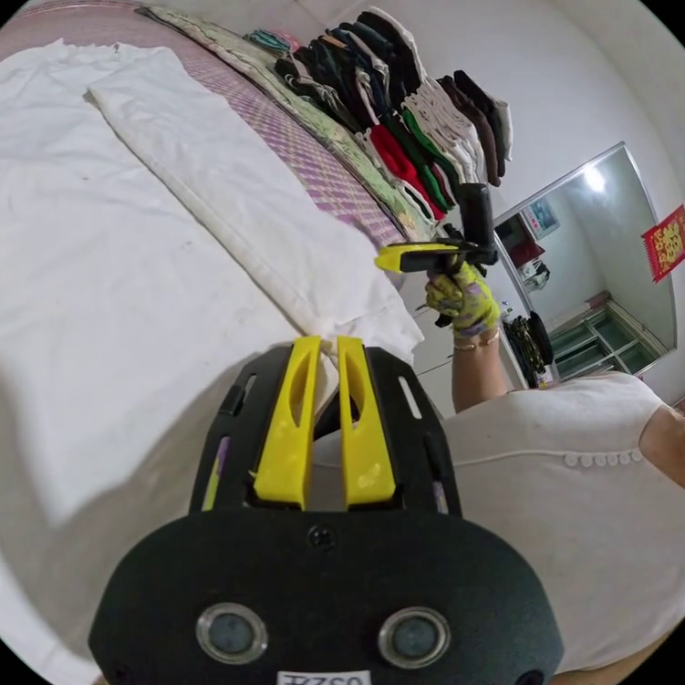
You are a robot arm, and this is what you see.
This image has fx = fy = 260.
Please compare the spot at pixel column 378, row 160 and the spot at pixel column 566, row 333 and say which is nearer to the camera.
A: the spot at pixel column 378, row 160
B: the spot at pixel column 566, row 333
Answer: A: the spot at pixel column 378, row 160
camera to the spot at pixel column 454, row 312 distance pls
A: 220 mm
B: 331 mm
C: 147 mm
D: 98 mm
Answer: B: 331 mm
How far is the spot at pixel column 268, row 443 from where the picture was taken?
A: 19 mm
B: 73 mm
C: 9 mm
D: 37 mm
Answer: B: 73 mm
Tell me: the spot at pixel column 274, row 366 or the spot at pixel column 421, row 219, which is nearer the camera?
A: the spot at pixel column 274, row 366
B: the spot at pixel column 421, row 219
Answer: A: the spot at pixel column 274, row 366
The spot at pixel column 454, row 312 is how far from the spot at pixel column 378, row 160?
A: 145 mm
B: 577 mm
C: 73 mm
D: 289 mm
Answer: B: 577 mm
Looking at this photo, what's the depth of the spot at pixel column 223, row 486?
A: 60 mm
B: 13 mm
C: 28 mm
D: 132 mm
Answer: A: 60 mm
